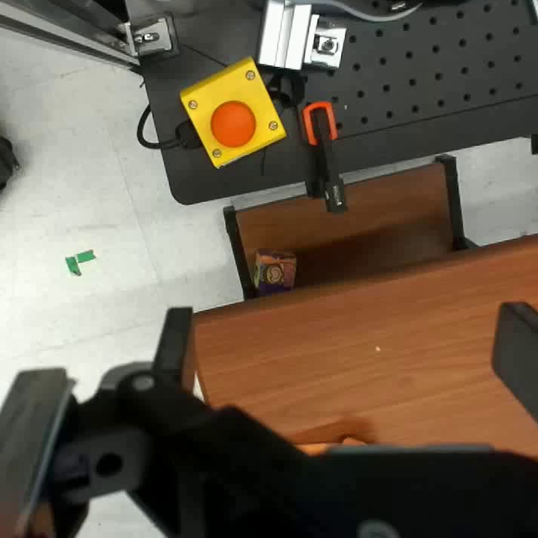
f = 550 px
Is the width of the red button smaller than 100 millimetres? Yes
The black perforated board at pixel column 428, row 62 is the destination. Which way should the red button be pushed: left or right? Right
